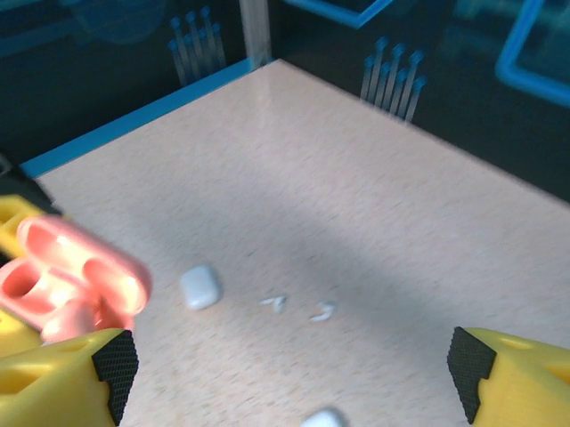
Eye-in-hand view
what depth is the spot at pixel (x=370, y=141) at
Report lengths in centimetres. 64.3 centimetres
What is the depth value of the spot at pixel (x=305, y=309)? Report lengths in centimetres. 44.2 centimetres
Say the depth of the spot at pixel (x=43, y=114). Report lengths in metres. 0.643 metres
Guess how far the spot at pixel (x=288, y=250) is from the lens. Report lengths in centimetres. 49.9 centimetres
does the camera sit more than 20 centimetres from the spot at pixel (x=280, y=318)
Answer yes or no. yes
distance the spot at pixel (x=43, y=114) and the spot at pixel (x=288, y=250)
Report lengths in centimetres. 53.5 centimetres
